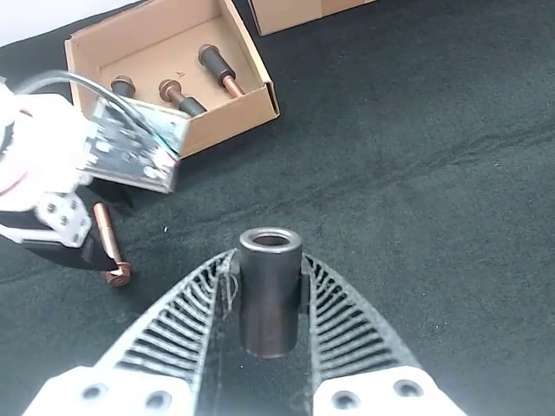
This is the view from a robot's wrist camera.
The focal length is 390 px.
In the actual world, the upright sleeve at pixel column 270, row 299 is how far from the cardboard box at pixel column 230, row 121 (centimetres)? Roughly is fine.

22 centimetres

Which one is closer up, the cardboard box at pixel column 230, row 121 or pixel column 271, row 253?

pixel column 271, row 253

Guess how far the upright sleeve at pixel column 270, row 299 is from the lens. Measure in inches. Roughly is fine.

5 inches

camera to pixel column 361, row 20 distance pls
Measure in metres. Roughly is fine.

0.37 metres

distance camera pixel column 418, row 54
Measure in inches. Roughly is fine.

13 inches

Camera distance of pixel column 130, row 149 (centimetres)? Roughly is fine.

20 centimetres

